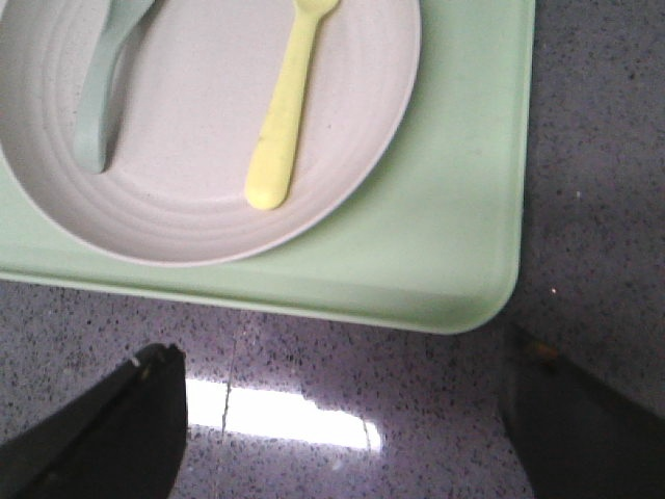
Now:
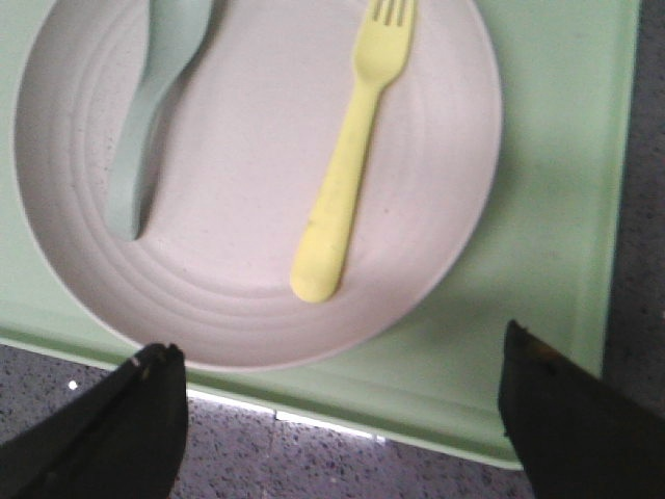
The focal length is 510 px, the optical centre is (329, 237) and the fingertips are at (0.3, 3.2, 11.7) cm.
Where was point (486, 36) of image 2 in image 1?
out of view
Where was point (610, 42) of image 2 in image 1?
out of view
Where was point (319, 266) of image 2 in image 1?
[270, 176]
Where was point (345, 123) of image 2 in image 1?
[288, 50]
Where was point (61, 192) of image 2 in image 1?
[34, 134]
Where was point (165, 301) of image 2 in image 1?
[132, 223]
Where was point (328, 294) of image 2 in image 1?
[279, 201]
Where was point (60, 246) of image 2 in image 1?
[36, 181]
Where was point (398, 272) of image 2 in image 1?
[340, 174]
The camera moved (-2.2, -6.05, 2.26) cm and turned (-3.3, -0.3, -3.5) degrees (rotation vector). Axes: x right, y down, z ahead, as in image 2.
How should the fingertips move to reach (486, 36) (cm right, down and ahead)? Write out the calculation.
Same point in image 1: out of view, so can't triangulate
Depth by eye ≈ 21.7 cm
Right of the camera ≈ 6.6 cm
Down from the camera ≈ -8.4 cm
Offset = (right, down, depth) - fingertips = (6.6, -8.4, 21.7) - (0.3, 3.2, 11.7) = (6.3, -11.6, 10.0) cm
Is that point where the fingertips would close? no
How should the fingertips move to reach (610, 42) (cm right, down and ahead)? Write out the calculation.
Same point in image 1: out of view, so can't triangulate
Depth by eye ≈ 23.8 cm
Right of the camera ≈ 13.0 cm
Down from the camera ≈ -9.0 cm
Offset = (right, down, depth) - fingertips = (13.0, -9.0, 23.8) - (0.3, 3.2, 11.7) = (12.7, -12.2, 12.1) cm
Is that point where the fingertips would close? no
